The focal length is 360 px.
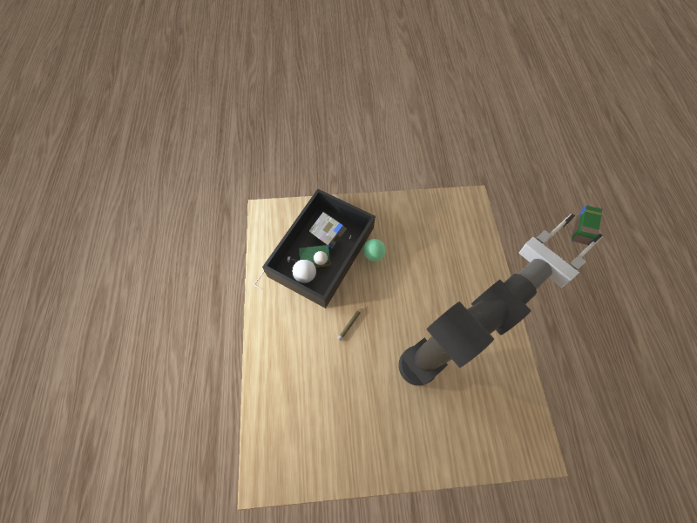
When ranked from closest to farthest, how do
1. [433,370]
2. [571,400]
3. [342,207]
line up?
[433,370], [342,207], [571,400]

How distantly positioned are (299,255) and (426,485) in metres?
0.686

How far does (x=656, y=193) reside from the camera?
221.6 cm

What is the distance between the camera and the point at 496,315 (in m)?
0.655

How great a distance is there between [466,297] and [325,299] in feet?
1.360

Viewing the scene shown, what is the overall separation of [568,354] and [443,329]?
1577mm

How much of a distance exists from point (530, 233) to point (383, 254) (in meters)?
1.406

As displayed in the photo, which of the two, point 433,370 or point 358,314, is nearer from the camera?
point 433,370

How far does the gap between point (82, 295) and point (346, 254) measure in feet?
5.295

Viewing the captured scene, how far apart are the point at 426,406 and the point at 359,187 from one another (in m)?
1.519

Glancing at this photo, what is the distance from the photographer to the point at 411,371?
925 millimetres

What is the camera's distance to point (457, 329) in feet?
1.922

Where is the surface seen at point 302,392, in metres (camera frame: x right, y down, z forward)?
(-0.119, 0.341, 0.938)

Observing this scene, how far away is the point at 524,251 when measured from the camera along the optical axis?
2.499ft

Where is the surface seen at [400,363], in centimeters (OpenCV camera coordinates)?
(13.5, 26.7, 94.0)

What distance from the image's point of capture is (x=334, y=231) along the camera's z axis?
3.451 feet

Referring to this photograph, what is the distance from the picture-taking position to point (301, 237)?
1.120m

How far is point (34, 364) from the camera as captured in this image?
174.8cm

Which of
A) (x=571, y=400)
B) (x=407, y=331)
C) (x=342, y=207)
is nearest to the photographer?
(x=407, y=331)

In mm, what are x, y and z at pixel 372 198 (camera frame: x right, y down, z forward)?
(79, -208, 1186)

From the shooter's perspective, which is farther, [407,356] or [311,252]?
[311,252]

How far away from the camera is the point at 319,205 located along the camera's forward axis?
116.5 cm
